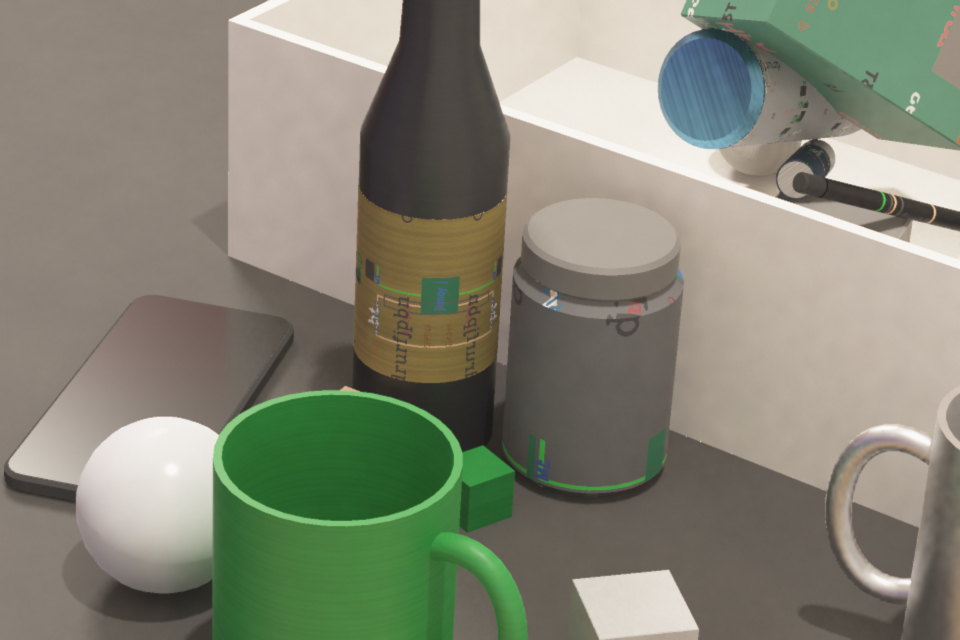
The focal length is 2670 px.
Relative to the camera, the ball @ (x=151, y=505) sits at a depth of 38 in.
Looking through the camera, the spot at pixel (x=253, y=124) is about 48 in away.
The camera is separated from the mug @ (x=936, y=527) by 37 in.
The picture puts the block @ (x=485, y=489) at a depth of 42 in.
